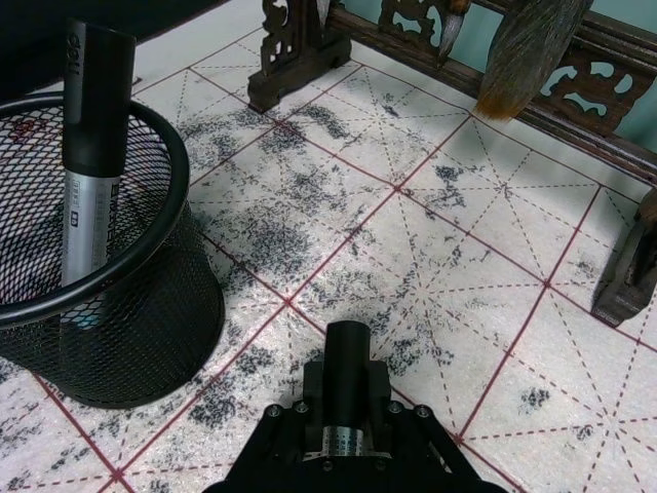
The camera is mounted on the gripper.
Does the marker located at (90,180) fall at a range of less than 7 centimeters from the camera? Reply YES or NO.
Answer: NO
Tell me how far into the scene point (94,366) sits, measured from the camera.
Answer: 13.7 centimeters
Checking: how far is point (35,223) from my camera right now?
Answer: 21.1 centimeters
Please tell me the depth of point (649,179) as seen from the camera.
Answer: 19.5 centimeters
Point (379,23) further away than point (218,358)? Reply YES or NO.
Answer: YES
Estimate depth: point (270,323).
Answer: 19.8 centimeters
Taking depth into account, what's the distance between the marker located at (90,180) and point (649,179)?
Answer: 24.3 centimeters
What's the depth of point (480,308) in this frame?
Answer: 20.8 centimeters
